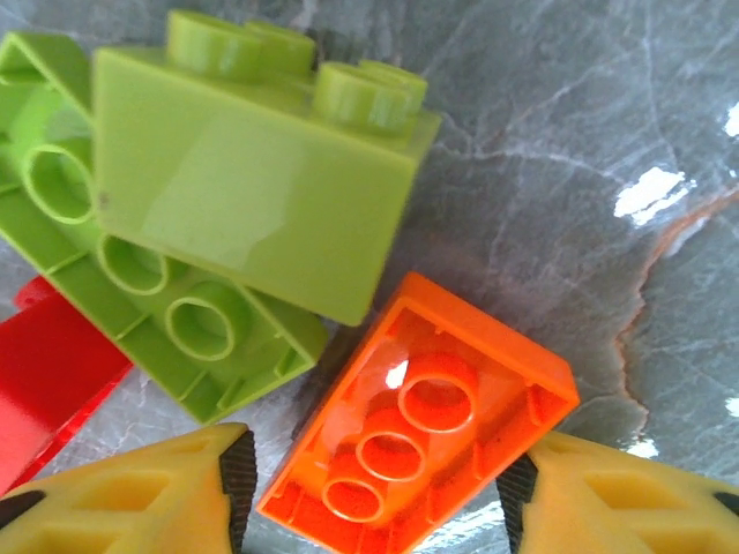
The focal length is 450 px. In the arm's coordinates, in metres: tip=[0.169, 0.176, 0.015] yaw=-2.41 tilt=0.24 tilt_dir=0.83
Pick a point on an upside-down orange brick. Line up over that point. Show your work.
Upside-down orange brick: at (433, 444)
Where the gripper would land: (376, 442)
Offset right in the image ≈ 0.012 m
Offset up in the image ≈ 0.006 m
Image right, in the arm's axes = (cos(yaw), sin(yaw)) = (cos(-2.41), sin(-2.41)) = (-0.744, -0.668)
Image up, in the arm's axes = (-sin(yaw), cos(yaw)) = (0.668, -0.744)
Move = offset right · image right + offset up · image up = 0.012 · (-0.744, -0.668) + 0.006 · (0.668, -0.744) = (-0.005, -0.012) m
Target = tip + move = (0.169, 0.176) + (-0.005, -0.012) = (0.164, 0.164) m
Distance to move = √((-0.005)² + (-0.012)²) = 0.013 m
Lined up to begin with (within 0.02 m)? 0.013 < 0.02, so yes
